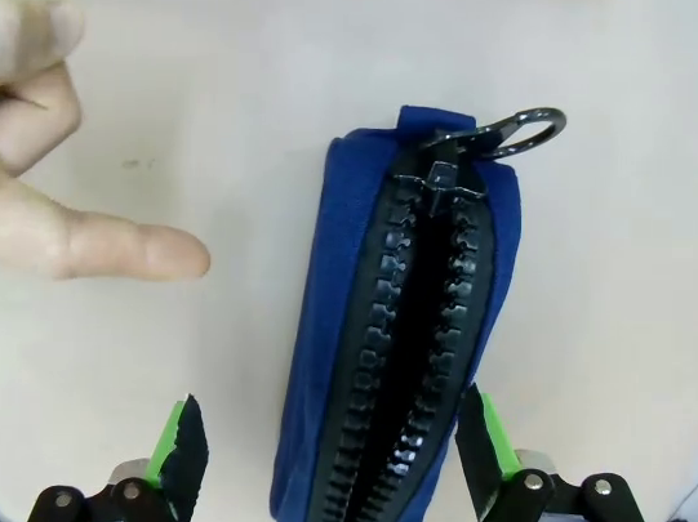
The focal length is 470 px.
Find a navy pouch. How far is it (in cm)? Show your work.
Location: (419, 226)
Edges: (305, 290), (481, 350)
Span in pixels = √((481 - 305)² + (350 - 290)²) = 186 px
Real span ≈ 6.4 cm
Distance from the camera = focal length × real span / span in pixels = 470 × 6.4 / 186 = 16.2 cm
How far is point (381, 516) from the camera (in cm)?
17.0
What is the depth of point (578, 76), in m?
0.210
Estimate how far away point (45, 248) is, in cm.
11.4
